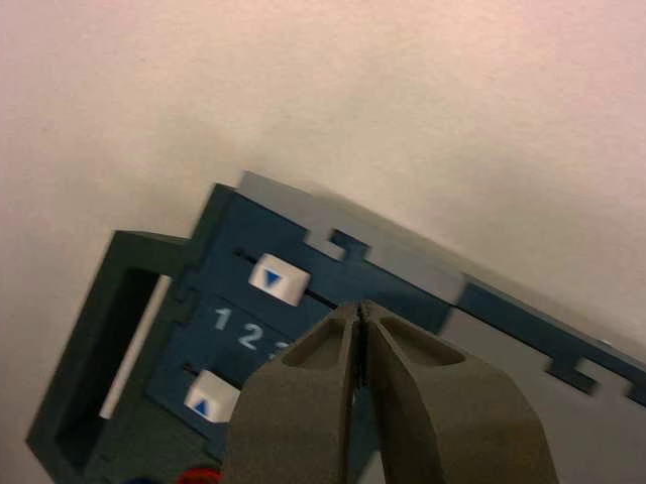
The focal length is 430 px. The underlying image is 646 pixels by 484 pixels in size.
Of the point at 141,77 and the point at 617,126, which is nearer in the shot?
the point at 617,126

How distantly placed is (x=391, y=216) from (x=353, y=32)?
113 millimetres

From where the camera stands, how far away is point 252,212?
0.582 feet

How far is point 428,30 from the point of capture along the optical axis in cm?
24.3

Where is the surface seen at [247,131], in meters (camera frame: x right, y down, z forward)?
(-0.047, -0.070, 0.274)

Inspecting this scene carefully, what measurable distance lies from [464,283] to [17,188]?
334 mm

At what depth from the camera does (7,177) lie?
1.083 ft

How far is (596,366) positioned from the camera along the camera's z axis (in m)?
0.143

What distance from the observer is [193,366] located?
0.605ft

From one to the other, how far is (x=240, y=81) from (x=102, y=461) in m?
0.223

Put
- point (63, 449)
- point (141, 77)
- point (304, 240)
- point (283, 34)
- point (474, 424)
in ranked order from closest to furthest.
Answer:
point (474, 424) → point (304, 240) → point (63, 449) → point (283, 34) → point (141, 77)

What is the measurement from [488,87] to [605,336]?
0.147m

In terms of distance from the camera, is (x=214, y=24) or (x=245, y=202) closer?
(x=245, y=202)

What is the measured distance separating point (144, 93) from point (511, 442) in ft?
0.997

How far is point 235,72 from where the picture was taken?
0.276 metres

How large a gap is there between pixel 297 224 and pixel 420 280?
0.173ft

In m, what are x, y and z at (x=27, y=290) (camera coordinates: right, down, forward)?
(-0.220, 0.037, 0.325)

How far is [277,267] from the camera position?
0.163 metres

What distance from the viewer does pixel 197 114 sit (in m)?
0.284

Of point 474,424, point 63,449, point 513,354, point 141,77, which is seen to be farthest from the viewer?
point 141,77

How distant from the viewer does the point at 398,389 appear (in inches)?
3.60

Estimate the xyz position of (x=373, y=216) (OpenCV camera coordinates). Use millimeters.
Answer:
(30, -15, 252)

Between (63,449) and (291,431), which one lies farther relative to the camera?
(63,449)
